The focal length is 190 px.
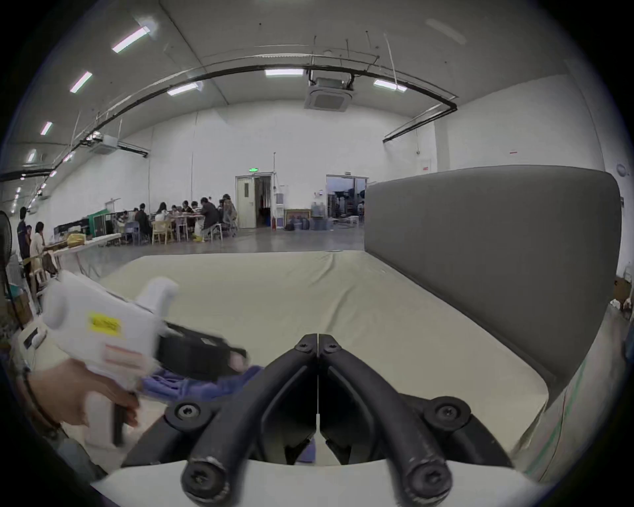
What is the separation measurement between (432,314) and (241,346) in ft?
1.964

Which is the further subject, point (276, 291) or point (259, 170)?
point (259, 170)

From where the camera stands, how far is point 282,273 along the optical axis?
95.3cm

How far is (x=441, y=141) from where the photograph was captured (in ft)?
18.222

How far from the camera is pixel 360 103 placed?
587.0cm

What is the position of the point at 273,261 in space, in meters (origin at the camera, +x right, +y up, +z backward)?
(-0.273, -0.050, -1.156)

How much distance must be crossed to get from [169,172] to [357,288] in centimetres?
870.0

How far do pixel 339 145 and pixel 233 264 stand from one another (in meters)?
7.067

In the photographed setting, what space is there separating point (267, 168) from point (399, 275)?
6814 millimetres

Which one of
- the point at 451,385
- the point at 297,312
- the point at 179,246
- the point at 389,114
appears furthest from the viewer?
the point at 389,114

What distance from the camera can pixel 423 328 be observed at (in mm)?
476

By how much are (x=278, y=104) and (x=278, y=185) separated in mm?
3400

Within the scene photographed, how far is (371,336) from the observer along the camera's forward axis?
1.539ft

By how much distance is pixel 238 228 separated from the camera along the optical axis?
6622 mm

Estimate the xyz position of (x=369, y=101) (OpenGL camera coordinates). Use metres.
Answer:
(2.069, 6.037, -5.637)

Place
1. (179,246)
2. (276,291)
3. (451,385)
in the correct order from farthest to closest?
(179,246)
(276,291)
(451,385)

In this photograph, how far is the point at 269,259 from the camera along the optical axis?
1.206m

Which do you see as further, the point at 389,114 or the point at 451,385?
the point at 389,114

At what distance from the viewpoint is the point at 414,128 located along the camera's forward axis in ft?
15.348

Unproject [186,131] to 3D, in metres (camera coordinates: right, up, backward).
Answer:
(-5.391, 5.037, -5.373)

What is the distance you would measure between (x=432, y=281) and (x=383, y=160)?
768.3 centimetres

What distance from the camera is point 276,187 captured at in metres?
6.624

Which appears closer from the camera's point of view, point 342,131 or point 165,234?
point 165,234
